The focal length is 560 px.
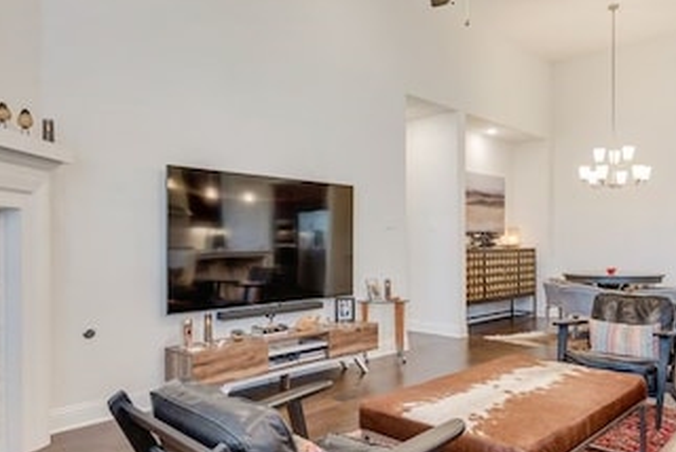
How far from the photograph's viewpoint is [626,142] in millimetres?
7559

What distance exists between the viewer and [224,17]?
437 cm

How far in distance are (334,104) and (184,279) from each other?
2211 mm

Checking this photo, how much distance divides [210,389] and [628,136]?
7627 mm

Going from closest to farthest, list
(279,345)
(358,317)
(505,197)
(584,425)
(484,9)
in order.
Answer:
(584,425) → (279,345) → (358,317) → (484,9) → (505,197)

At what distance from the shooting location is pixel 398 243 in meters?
5.72

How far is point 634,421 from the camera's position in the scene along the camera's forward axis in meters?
3.33

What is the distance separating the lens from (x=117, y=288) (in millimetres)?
3742

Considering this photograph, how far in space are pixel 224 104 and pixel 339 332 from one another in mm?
2003

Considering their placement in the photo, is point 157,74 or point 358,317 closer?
point 157,74

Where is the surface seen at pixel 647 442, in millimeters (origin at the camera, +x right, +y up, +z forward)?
(1688, -1180, 2904)

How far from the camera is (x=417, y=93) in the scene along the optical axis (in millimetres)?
6111

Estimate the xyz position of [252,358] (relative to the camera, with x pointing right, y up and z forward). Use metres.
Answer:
(-0.59, -0.93, 3.92)

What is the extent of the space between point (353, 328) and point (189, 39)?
8.40 ft

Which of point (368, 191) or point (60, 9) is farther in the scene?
point (368, 191)

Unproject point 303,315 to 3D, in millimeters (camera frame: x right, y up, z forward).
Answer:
(-287, -781, 4817)

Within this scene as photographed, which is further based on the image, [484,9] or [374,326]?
[484,9]

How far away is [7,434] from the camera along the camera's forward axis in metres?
3.06

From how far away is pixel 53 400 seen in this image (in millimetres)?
3417

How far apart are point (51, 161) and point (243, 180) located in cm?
139

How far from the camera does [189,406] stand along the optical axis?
1401mm

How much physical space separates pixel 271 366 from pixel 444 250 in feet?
10.7

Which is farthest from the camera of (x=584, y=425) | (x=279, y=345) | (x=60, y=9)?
(x=279, y=345)
